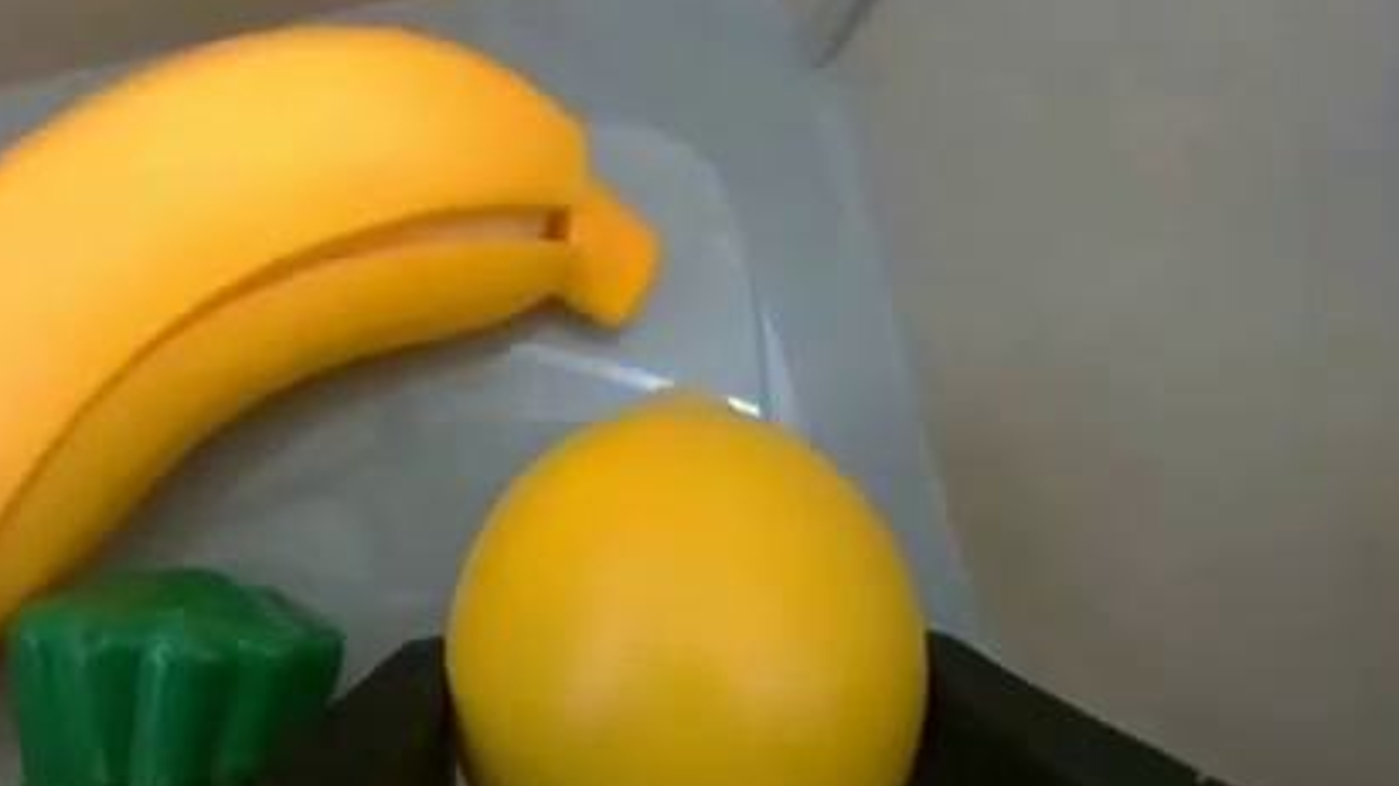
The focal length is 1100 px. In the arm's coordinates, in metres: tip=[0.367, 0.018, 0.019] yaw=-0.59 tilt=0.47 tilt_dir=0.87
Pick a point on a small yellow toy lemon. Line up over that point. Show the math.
Small yellow toy lemon: pixel (689, 631)
Spot straight below the gripper: (678, 684)
Error right in the picture ≈ -0.003 m
Error up in the picture ≈ 0.005 m
Picture right, in the arm's axes = (cos(yaw), sin(yaw)) = (cos(-0.59), sin(-0.59)) = (0.831, -0.556)
Picture up, in the arm's axes = (-sin(yaw), cos(yaw)) = (0.556, 0.831)
Move = error right × picture right + error up × picture up = -0.003 × (0.831, -0.556) + 0.005 × (0.556, 0.831) = (0.000, 0.006) m
New position = tip + move = (0.367, 0.018) + (0.000, 0.006) = (0.367, 0.024) m
Distance to move = √(0.000² + 0.006²) = 0.006 m
Lined up already (within 0.02 m)? 0.006 < 0.02, so yes
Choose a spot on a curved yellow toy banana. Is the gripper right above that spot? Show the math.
Curved yellow toy banana: pixel (311, 202)
Spot straight below the gripper: (678, 684)
Error right in the picture ≈ -0.034 m
Error up in the picture ≈ 0.044 m
Picture right, in the arm's axes = (cos(yaw), sin(yaw)) = (cos(-0.59), sin(-0.59)) = (0.831, -0.556)
Picture up, in the arm's axes = (-sin(yaw), cos(yaw)) = (0.556, 0.831)
Move = error right × picture right + error up × picture up = -0.034 × (0.831, -0.556) + 0.044 × (0.556, 0.831) = (-0.004, 0.055) m
New position = tip + move = (0.367, 0.018) + (-0.004, 0.055) = (0.363, 0.073) m
Distance to move = √((-0.004)² + 0.055²) = 0.055 m
Lined up (within 0.02 m)? 0.055 ≥ 0.02, so no
